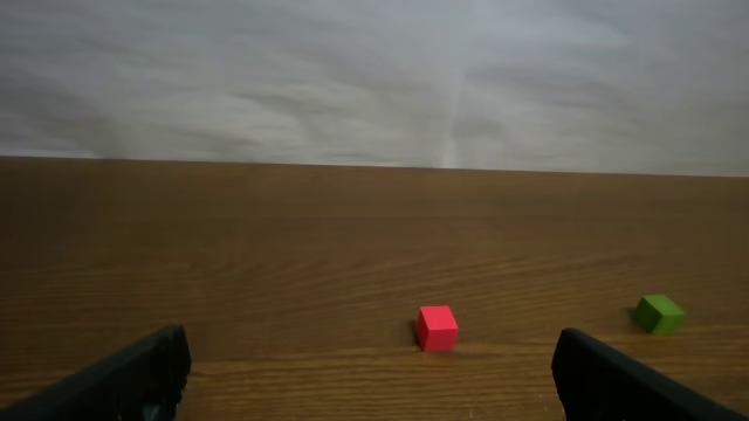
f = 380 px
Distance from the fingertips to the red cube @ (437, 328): 23.0 cm.
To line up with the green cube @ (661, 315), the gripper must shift right.
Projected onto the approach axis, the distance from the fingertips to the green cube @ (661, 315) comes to 21.9 cm.
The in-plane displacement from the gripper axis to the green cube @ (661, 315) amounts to 26.5 cm right and 17.1 cm down.
